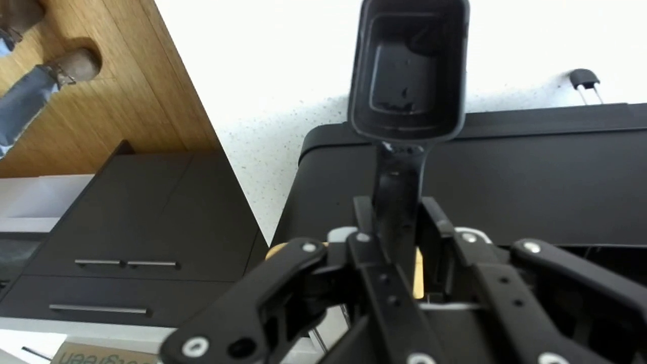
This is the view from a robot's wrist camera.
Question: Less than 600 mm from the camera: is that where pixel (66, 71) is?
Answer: no

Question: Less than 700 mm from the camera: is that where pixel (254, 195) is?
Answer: yes

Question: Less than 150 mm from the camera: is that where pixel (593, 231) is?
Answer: no

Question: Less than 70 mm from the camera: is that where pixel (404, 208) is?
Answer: no

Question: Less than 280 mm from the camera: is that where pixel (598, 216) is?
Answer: yes

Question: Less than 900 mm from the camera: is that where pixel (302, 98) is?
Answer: yes

